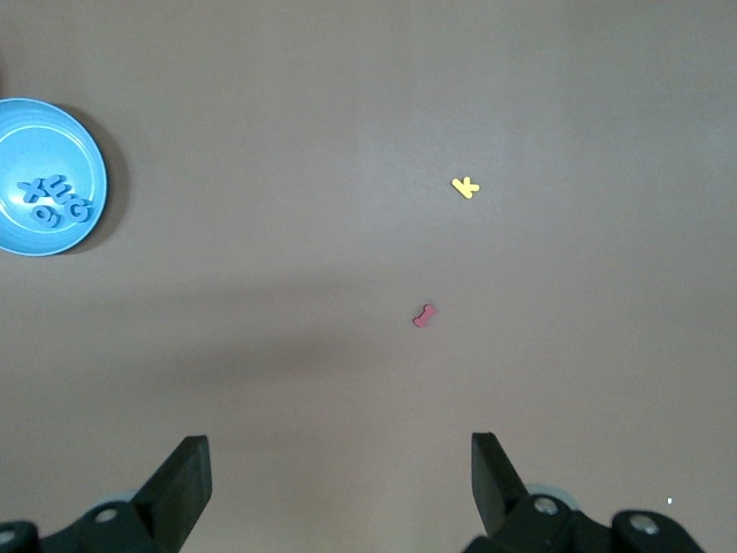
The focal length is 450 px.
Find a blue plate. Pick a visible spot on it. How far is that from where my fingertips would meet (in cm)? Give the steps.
Where the fingertips would meet: pixel (341, 440), depth ~ 16.4 cm
Blue plate: pixel (52, 166), depth ~ 58.3 cm
Ahead = object depth - fingertip depth = 58.3 - 16.4 = 41.9 cm
Right of the fingertips ~ -41.0 cm
Down from the fingertips ~ -20.8 cm
Total distance = sqrt(ahead**2 + right**2 + down**2) = sqrt(41.9**2 + (-41.0)**2 + (-20.8)**2) = 62.2 cm
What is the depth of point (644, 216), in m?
0.609
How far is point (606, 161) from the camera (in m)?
0.598
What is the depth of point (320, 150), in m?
0.591
